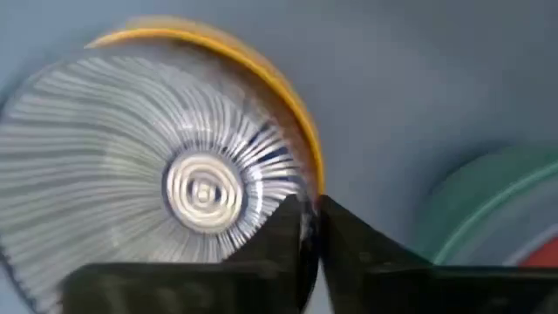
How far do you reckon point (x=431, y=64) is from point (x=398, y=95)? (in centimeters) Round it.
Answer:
2
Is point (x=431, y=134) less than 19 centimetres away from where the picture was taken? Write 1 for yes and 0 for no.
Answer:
1
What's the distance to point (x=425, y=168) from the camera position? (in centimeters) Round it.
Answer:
15
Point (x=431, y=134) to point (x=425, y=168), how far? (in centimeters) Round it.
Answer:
2
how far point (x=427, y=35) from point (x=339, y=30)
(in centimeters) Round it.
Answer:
4
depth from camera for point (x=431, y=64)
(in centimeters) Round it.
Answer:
13
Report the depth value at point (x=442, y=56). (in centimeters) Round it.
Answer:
13
